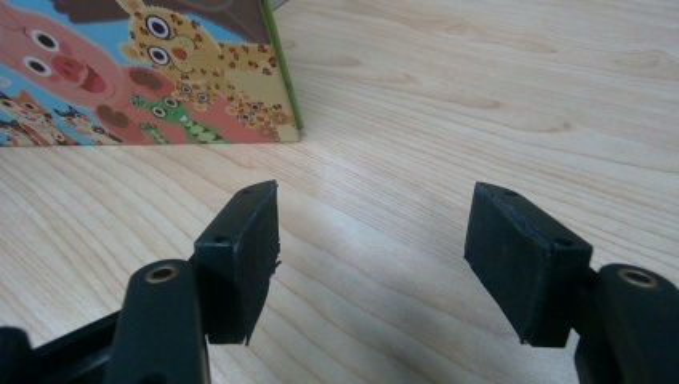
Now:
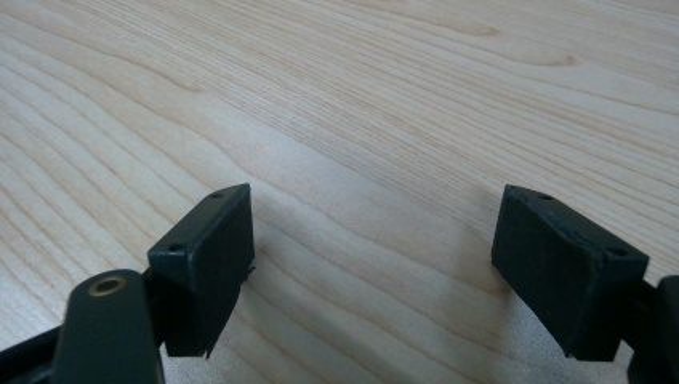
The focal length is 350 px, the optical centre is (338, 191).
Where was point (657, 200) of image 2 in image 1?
[651, 251]
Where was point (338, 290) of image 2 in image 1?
[369, 333]
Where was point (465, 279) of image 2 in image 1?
[476, 323]
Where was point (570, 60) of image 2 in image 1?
[567, 126]
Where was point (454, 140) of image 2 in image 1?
[464, 201]
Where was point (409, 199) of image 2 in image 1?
[426, 254]
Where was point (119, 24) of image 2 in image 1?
hidden
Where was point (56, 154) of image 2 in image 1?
[146, 223]
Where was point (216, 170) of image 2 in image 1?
hidden
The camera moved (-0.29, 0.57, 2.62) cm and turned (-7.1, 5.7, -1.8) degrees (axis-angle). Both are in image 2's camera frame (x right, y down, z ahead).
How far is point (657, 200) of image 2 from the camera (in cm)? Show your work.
In image 1: (651, 251)
Lens distortion: small
Corrected for the turn = (651, 251) rotated by (7.1, -5.7, 1.8) degrees = (588, 213)
Disparity in x = 588 - 657 = -69 px
Pixels from centre = 588 - 338 = 250 px
Depth = (focal length × move right - pixels from centre × move ahead) / disparity = (350 × (-0.29) - 250 × 2.62) / (-69) = (-101.5 - 655) / (-69) = -756.5 / (-69) = 11.0 cm
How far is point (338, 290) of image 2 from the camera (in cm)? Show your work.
In image 1: (369, 333)
Lens distortion: small
Corrected for the turn = (369, 333) rotated by (7.1, -5.7, 1.8) degrees = (330, 285)
Disparity in x = 330 - 338 = -8 px, too small to triangulate
Depth by eye ≈ 9.9 cm
